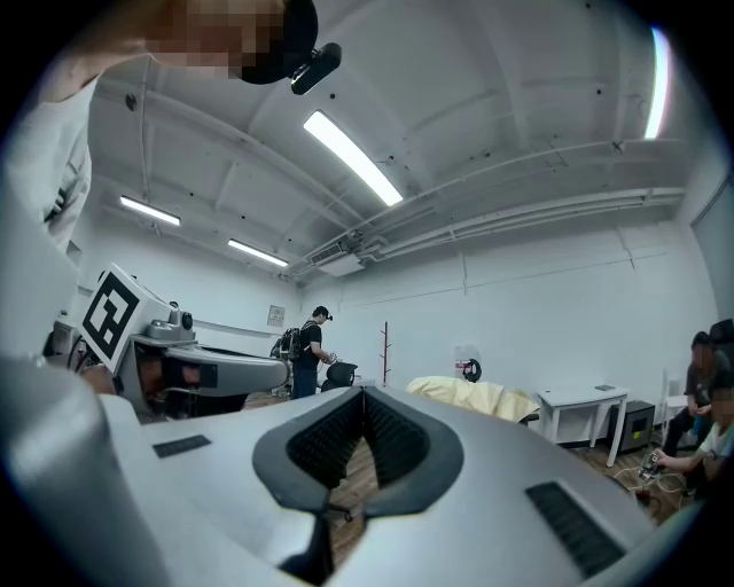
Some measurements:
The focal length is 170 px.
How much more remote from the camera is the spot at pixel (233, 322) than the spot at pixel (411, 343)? 0.92m
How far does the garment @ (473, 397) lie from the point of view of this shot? 0.33m
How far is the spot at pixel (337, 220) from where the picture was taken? 2.70m
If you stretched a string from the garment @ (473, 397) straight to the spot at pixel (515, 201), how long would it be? 2.93m
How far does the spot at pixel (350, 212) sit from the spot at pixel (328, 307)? 2.18m
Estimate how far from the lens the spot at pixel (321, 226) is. 3.10m
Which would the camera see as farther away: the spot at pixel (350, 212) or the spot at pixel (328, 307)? the spot at pixel (328, 307)
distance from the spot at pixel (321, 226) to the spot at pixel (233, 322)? 2.98m
